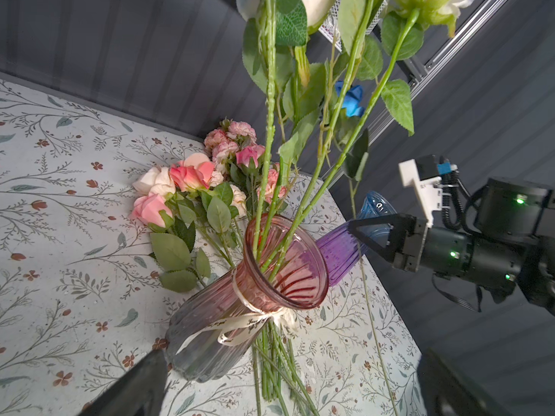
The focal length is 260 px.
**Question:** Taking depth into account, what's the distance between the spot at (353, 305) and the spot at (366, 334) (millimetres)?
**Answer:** Around 67mm, point to point.

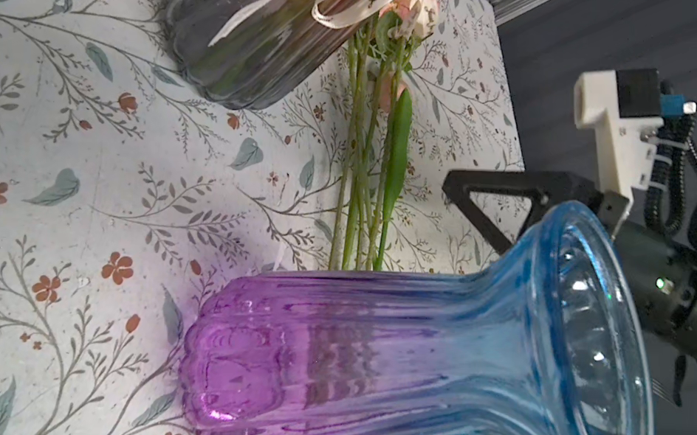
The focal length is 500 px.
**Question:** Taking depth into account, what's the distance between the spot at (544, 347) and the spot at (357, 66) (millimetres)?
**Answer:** Around 355mm, point to point.

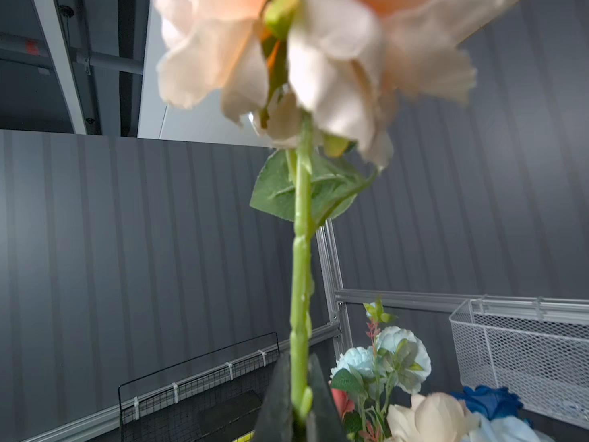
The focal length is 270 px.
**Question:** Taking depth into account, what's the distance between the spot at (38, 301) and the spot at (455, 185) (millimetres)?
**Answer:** Around 850mm, point to point.

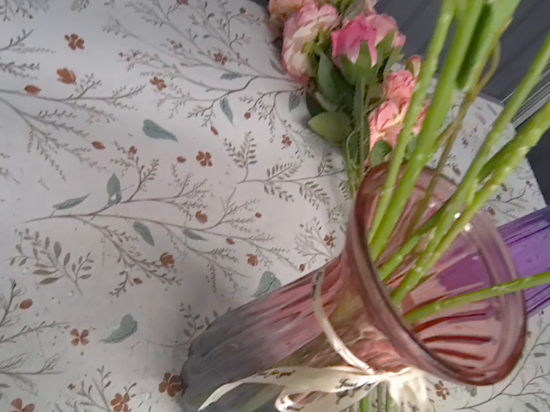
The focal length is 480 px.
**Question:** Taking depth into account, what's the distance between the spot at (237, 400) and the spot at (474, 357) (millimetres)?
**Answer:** Around 132mm, point to point.

